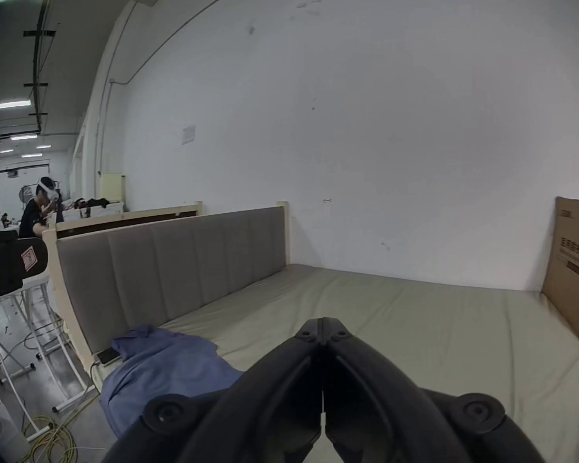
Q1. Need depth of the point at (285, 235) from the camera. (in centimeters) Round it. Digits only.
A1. 133

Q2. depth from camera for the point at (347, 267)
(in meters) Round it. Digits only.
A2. 1.20

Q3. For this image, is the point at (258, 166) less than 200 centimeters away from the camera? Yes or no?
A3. yes

